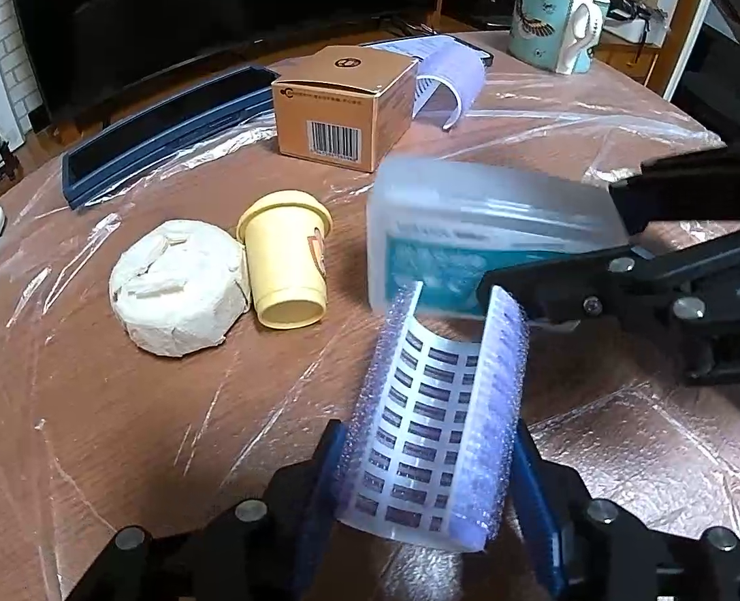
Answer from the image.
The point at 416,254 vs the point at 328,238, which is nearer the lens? the point at 416,254
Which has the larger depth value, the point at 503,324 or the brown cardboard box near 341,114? the brown cardboard box near 341,114
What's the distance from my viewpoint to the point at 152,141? around 20.8 centimeters
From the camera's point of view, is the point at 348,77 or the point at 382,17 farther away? the point at 382,17
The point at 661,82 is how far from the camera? around 171.0 centimeters
